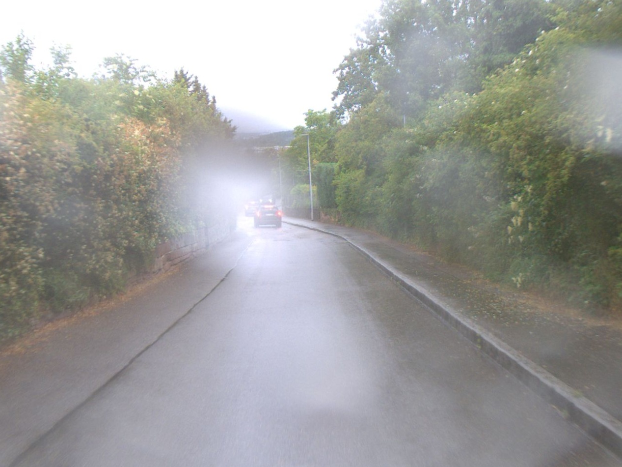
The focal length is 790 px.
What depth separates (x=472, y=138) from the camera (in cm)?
1062

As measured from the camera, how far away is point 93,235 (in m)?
11.6

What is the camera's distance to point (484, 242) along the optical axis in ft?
47.6

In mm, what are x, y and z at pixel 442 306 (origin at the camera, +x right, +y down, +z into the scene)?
(1968, 1035, 11846)

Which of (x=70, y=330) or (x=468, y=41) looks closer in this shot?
(x=70, y=330)

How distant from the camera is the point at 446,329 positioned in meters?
10.5

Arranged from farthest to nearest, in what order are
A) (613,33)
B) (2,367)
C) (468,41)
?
(468,41) → (2,367) → (613,33)

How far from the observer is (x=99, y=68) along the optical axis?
61.1 ft

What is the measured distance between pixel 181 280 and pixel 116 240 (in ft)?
15.4

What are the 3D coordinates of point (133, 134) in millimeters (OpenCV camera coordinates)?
(-3199, -1690, 14278)

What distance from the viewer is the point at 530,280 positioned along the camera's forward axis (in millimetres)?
11456

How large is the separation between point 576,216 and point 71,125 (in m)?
6.64

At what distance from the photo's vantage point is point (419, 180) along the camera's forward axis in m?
19.5

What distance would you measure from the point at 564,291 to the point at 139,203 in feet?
23.5

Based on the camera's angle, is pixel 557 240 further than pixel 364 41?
No

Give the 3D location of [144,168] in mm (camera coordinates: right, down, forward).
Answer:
(-2766, -1027, 13201)

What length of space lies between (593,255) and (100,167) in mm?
6560

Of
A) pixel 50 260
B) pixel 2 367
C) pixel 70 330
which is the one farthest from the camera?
pixel 50 260

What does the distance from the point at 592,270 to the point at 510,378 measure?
2.44m

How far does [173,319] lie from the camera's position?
1178cm

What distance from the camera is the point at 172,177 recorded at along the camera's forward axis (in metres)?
15.6

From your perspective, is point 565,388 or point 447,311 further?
point 447,311

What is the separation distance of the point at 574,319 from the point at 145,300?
7903 mm
